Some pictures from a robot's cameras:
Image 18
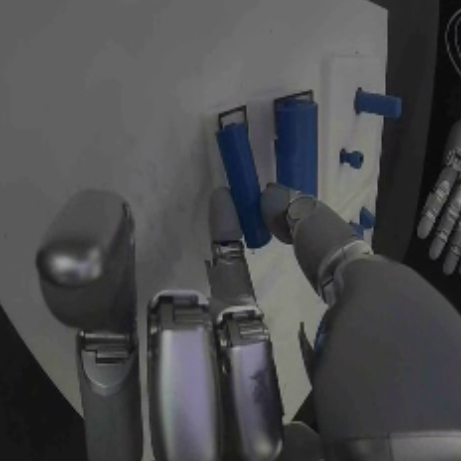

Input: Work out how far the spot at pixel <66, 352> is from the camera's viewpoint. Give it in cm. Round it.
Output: 11cm
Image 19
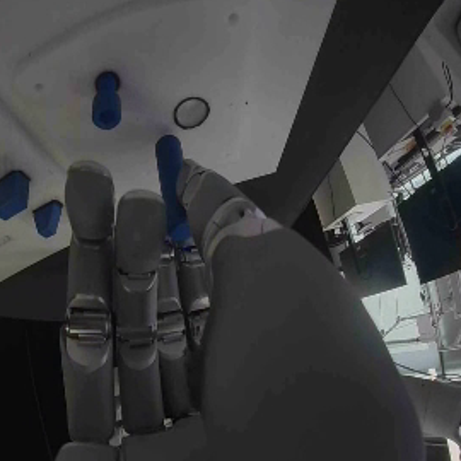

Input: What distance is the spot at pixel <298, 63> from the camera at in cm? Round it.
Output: 13cm
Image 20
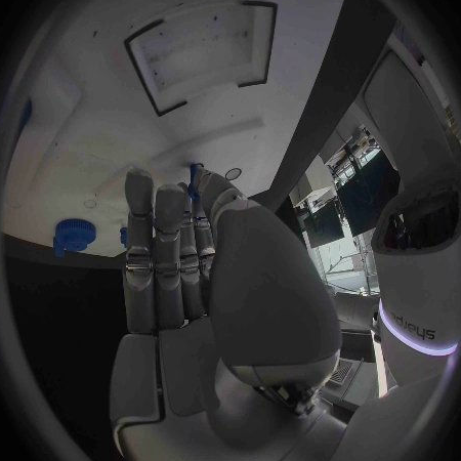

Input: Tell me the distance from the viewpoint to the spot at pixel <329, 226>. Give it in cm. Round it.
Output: 137cm
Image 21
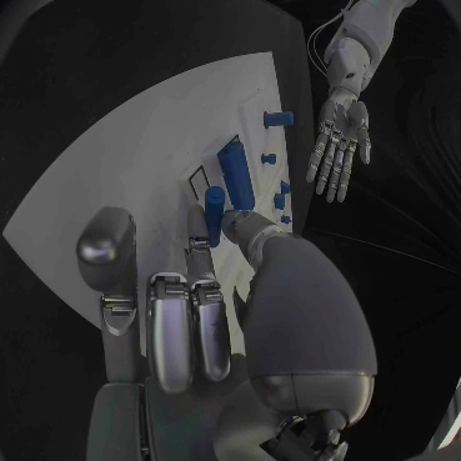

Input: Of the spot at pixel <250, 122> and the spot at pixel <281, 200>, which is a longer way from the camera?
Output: the spot at pixel <281, 200>
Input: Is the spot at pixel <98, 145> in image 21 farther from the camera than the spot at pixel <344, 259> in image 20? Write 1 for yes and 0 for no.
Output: 0
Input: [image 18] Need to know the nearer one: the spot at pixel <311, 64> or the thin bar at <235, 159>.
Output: the thin bar at <235, 159>
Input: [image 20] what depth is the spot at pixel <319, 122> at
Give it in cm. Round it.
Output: 14cm
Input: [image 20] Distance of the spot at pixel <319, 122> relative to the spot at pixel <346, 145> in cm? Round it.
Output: 94cm
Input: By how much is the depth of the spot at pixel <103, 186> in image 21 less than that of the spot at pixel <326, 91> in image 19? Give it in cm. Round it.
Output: 6cm
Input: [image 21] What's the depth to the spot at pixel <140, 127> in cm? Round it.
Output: 12cm
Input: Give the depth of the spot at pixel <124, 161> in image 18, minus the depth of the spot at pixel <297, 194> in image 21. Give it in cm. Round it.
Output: -40cm
